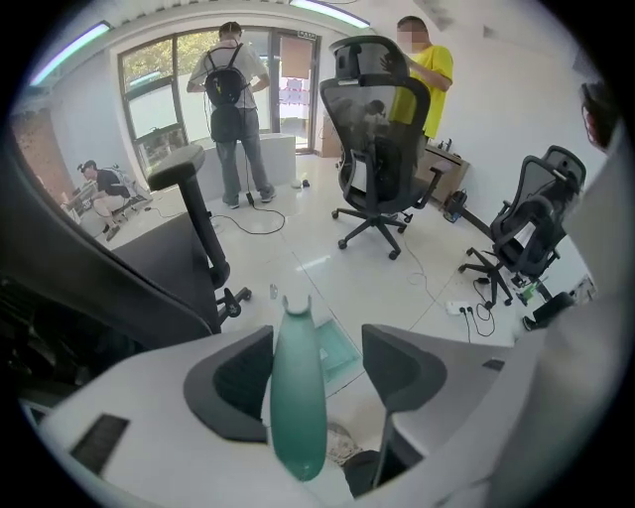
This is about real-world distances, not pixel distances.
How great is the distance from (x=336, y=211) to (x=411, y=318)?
4.589 ft

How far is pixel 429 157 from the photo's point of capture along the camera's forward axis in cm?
217.1

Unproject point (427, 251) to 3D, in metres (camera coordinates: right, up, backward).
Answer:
(1.314, -0.013, -1.612)

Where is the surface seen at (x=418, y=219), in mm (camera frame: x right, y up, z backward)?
(1546, 483, -2091)

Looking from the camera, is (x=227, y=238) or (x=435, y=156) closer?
(x=227, y=238)

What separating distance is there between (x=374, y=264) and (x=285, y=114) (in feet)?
15.155

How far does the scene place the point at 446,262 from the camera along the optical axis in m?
1.509

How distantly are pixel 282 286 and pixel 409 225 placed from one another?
186.5 cm

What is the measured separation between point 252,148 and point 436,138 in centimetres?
355.2

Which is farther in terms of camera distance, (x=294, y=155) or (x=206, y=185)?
(x=294, y=155)

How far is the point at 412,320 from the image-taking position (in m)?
1.039

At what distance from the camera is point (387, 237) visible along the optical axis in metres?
1.478

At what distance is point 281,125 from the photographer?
136.87 inches

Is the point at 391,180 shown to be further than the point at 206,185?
No

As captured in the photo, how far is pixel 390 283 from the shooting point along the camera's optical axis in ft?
4.213

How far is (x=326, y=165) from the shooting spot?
138.59 inches

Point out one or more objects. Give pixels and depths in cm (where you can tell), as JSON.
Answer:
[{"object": "window", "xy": [194, 54]}, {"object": "pan", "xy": [339, 348], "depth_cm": 90.1}, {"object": "teal handle", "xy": [297, 398]}]

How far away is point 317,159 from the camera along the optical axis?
153.77 inches
